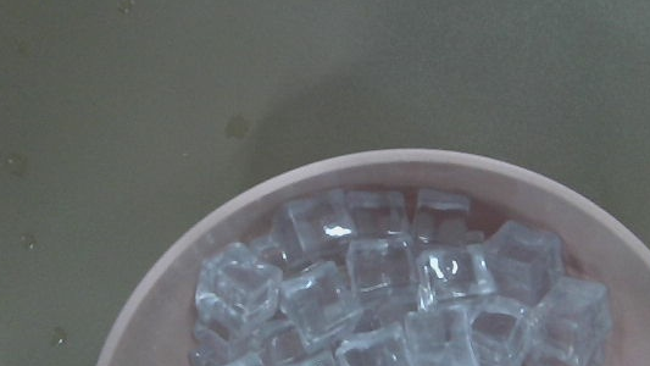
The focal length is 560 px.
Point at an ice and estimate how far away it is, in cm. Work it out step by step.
Position in the image: (523, 254)
Endpoints: (496, 232), (550, 286)
Size in pixels = sqrt((550 - 496)^2 + (286 - 232)^2) = 76 px
Real size ≈ 2.7 cm
Distance = focal length * real size / size in pixels = 560 * 2.7 / 76 = 19.9 cm
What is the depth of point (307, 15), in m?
0.26
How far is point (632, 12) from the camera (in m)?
0.26
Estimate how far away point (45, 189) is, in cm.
26.3
